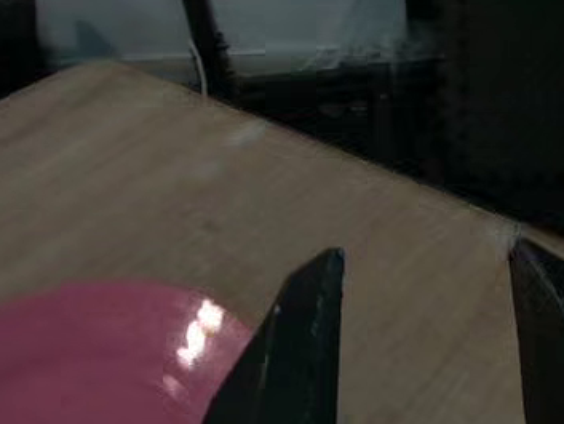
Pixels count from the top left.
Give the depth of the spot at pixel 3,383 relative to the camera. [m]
Estimated at 0.309 m.

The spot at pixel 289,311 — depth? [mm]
Estimated at 88 mm.

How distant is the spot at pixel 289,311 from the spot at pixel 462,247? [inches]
Close to 10.1 in.

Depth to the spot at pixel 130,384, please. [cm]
I'd estimate 29.5 cm.

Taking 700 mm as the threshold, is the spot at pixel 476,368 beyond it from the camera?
no

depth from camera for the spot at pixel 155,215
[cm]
The depth is 39.0 cm.

